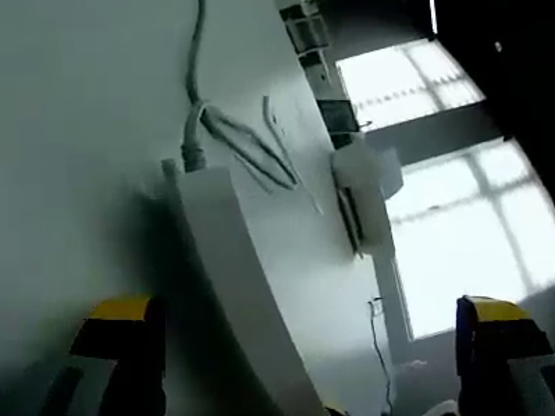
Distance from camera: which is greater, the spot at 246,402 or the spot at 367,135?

spot at 367,135

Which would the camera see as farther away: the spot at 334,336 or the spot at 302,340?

spot at 334,336

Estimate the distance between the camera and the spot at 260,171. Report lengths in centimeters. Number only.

30.1

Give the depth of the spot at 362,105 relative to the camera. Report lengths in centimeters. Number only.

356.6

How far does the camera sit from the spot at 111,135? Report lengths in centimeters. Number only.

12.6

